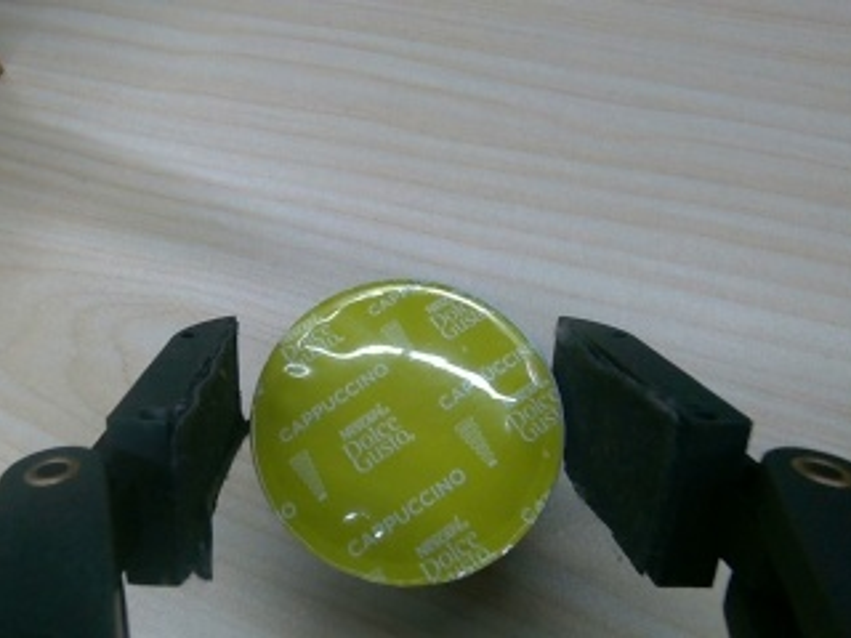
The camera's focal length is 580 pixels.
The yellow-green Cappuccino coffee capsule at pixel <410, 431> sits 8.1 cm from the camera.
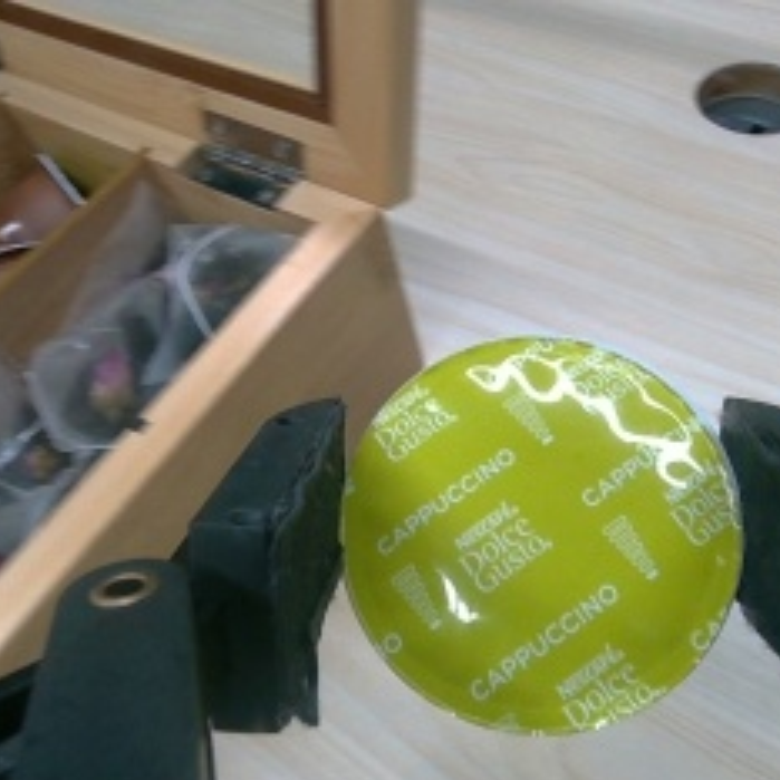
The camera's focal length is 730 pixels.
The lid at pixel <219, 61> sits 20.6 cm from the camera.
